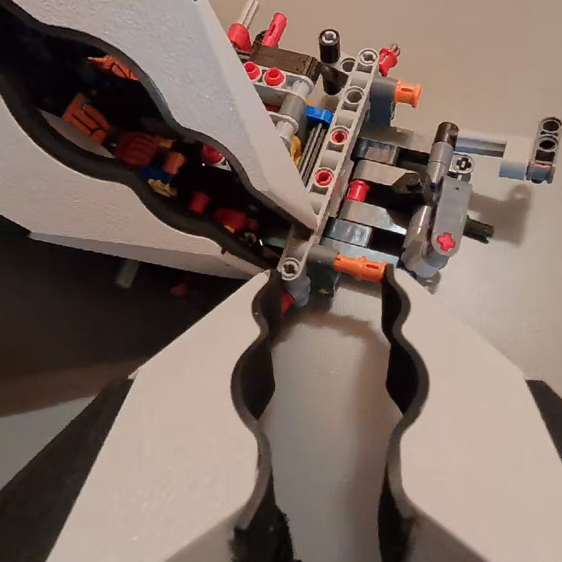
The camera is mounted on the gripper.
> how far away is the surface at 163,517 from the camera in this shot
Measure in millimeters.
68 millimeters
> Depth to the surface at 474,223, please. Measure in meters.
0.150 meters
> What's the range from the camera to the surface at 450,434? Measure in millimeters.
78 millimeters
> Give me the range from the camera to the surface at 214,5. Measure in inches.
9.4 inches
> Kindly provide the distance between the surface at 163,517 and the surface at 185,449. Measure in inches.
0.5 inches
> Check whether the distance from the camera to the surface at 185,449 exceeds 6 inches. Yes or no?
no
